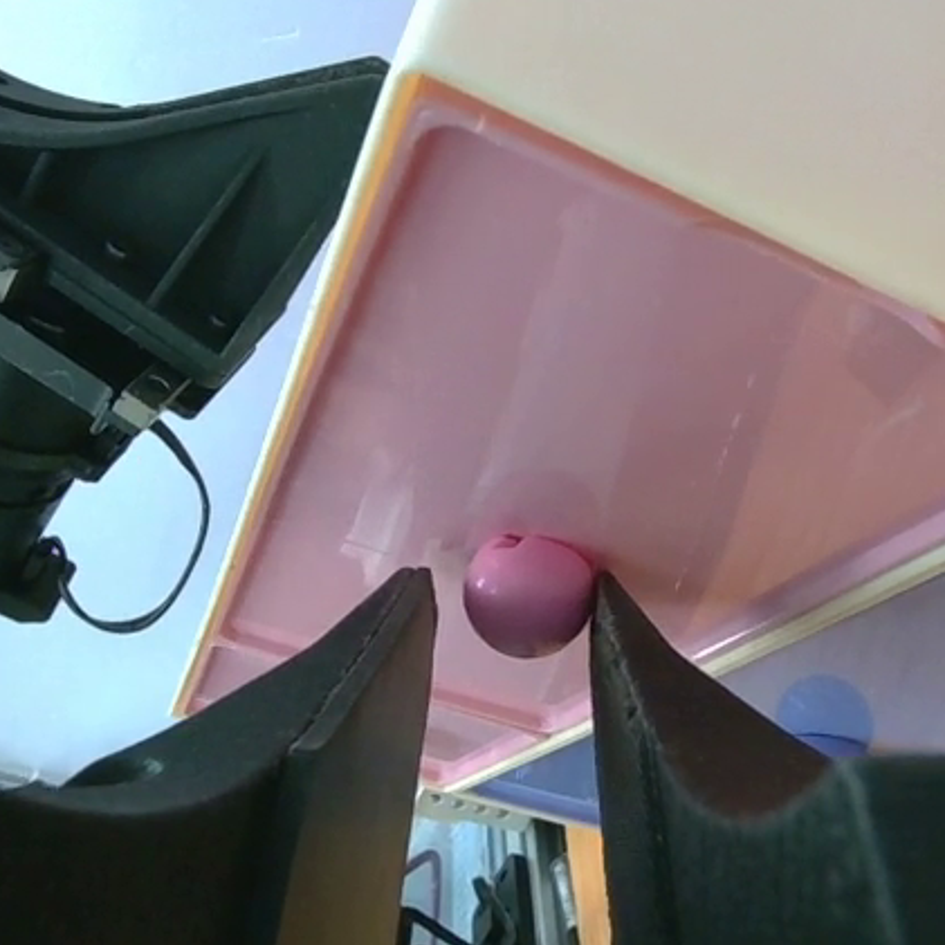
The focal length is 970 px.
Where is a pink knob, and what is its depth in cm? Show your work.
Location: (533, 575)
Opposite edges: (523, 657), (533, 536)
Span in the image = √((533 − 523)² + (657 − 536)²) = 121 px
Physical span ≈ 1.8 cm
Distance = focal length × physical span / span in the image = 970 × 1.8 / 121 = 14.4 cm
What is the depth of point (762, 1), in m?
0.10
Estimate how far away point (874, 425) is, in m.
0.11
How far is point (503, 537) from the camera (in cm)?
13.9
